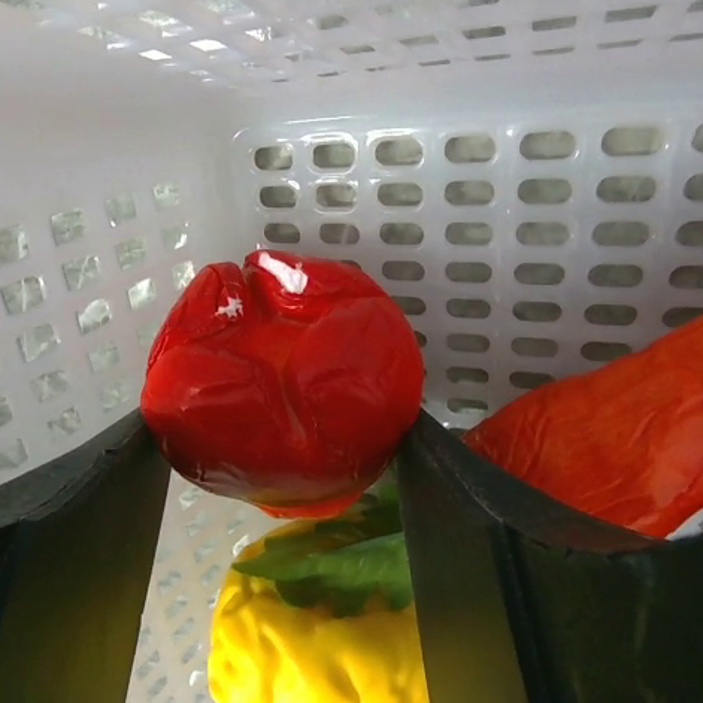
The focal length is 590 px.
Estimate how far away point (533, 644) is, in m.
0.060
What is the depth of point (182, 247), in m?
0.141
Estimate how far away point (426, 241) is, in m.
0.143
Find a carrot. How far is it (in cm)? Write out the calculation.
Location: (641, 441)
Endpoints: (617, 360), (692, 514)
Apparent span = sqrt((692 - 617)**2 + (514 - 360)**2) = 171 px
Actual span ~ 3.2 cm
Depth = focal length * actual span / apparent span = 590 * 3.2 / 171 = 11.0 cm
